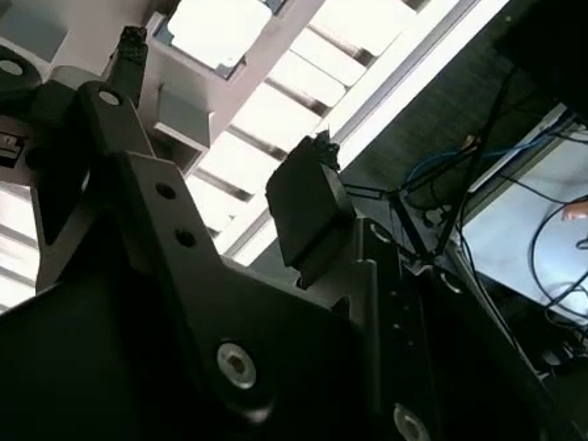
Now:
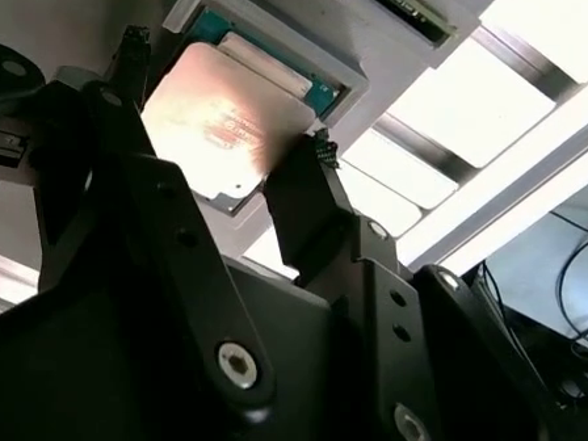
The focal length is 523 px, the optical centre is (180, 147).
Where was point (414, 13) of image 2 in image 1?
out of view
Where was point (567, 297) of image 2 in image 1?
[539, 265]
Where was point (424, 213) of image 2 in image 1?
[347, 89]
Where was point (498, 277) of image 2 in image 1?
[472, 245]
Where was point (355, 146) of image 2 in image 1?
[300, 41]
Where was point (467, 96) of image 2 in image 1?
[363, 7]
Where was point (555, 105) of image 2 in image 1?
[417, 13]
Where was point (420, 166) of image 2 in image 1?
[341, 55]
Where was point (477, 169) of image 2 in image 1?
[376, 58]
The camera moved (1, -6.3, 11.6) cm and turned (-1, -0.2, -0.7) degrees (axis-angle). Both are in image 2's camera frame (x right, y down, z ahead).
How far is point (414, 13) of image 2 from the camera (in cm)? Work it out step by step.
In image 1: out of view, so can't triangulate
Estimated depth ≈ 11.9 cm
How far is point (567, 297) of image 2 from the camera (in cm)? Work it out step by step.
In image 1: (539, 265)
Lens distortion: too large to triangulate
Estimated depth ≈ 125.1 cm
